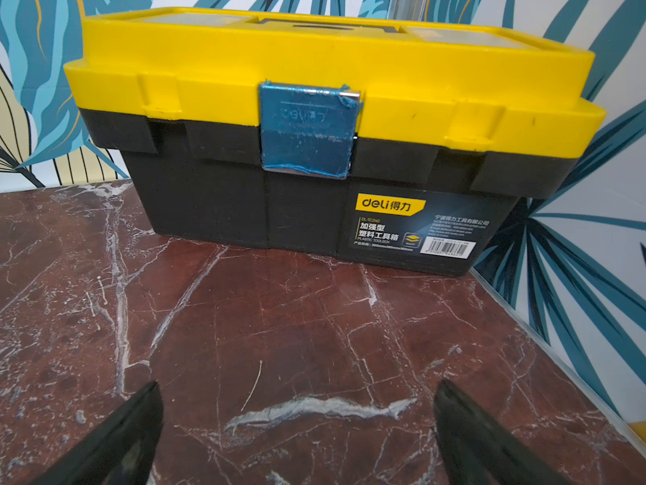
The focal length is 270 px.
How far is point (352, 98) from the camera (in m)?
0.172
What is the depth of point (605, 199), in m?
0.220
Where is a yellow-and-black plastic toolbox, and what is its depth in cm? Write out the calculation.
Pixel: (326, 127)
Opposite edges: (86, 124), (578, 158)
Span in the image = √((578 - 86)² + (158 - 124)²) = 493 px
Real span ≈ 34.5 cm
Depth = focal length × real span / span in the image = 270 × 34.5 / 493 = 18.9 cm
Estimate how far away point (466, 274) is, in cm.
28.0
